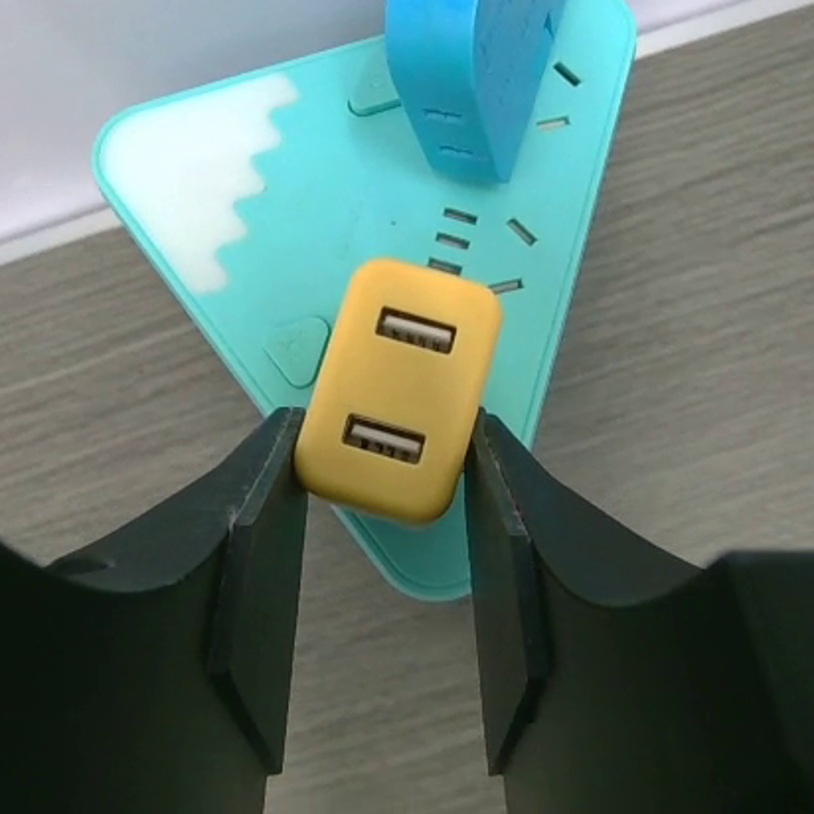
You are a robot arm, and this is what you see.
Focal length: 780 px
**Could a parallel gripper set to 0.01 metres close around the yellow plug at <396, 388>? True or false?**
False

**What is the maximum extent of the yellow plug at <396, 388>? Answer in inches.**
1.6 inches

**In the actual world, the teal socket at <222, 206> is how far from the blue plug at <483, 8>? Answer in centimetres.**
6.7 centimetres

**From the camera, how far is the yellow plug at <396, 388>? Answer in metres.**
0.121 metres

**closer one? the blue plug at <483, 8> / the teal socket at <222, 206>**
The blue plug

